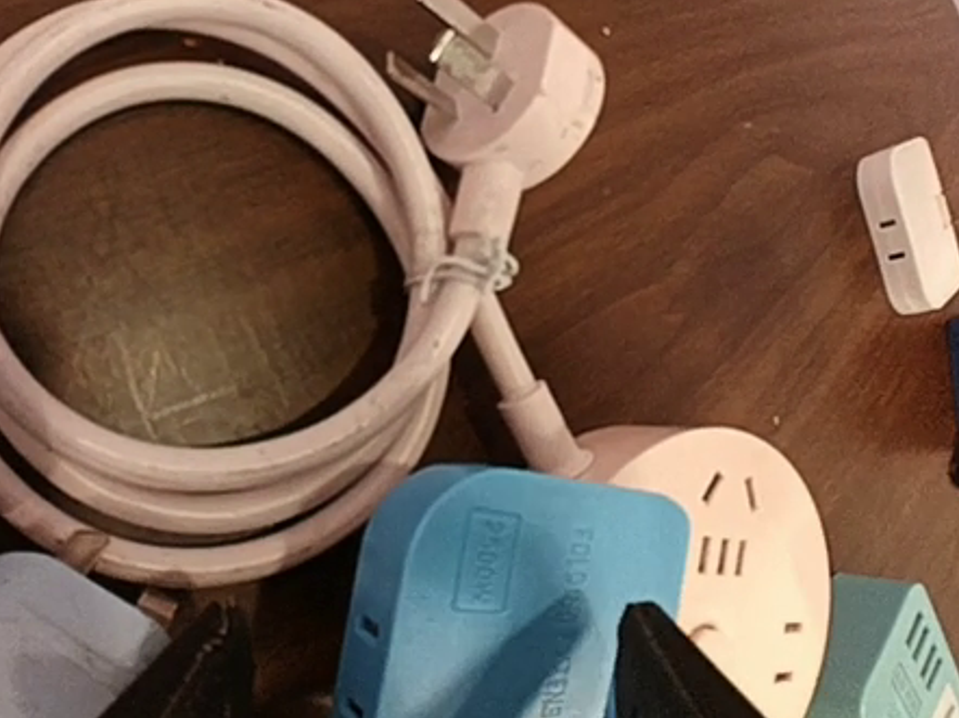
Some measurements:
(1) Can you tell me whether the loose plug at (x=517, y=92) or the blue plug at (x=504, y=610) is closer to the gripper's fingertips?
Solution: the blue plug
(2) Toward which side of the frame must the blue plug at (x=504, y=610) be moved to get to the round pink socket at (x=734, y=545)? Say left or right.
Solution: right
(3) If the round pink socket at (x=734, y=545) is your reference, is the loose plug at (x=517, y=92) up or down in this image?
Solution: up
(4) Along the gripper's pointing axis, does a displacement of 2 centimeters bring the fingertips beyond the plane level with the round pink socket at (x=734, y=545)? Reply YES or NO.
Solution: NO
